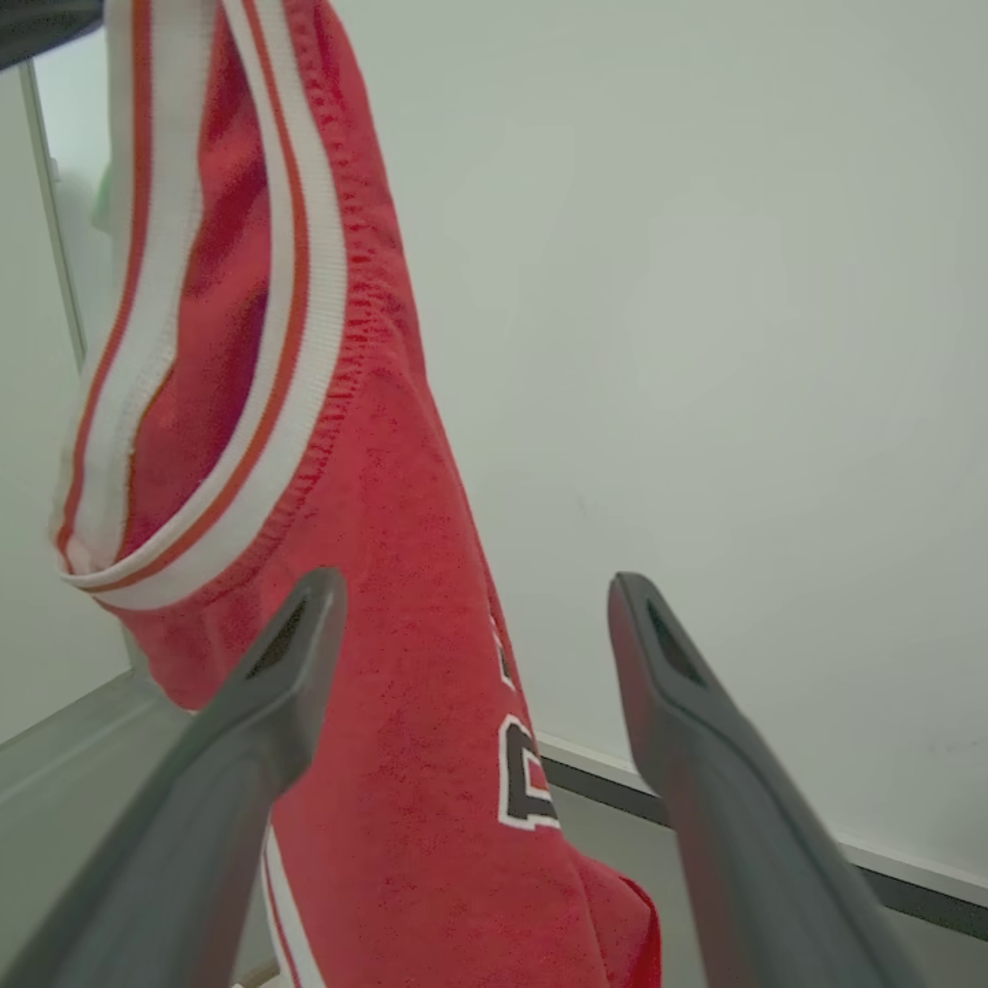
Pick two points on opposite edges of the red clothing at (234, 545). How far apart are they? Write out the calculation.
Real span ≈ 9.1 cm
Edge pixels: (94, 595), (455, 468)
Span in the image = √((455 − 94)² + (595 − 468)²) = 383 px
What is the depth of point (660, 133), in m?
0.53
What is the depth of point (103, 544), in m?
0.16
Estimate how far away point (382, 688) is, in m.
0.14
